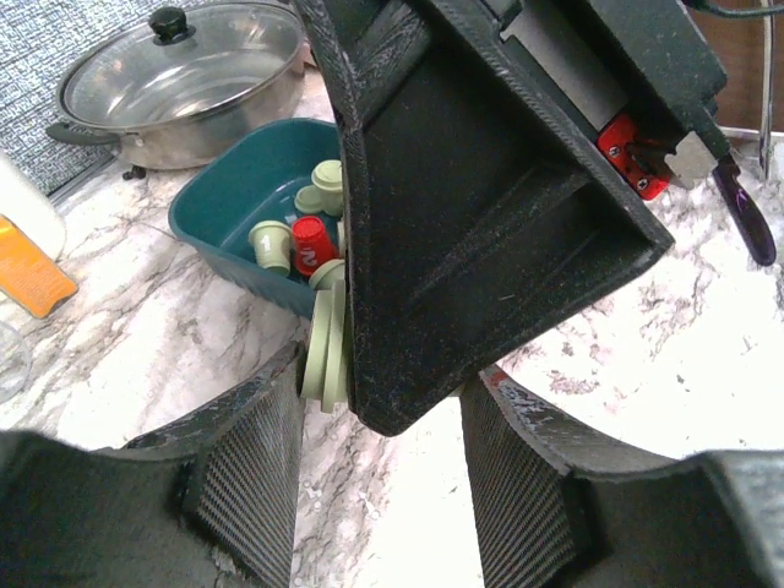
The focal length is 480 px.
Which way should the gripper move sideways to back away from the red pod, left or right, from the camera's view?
right
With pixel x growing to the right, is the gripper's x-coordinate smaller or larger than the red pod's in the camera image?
larger
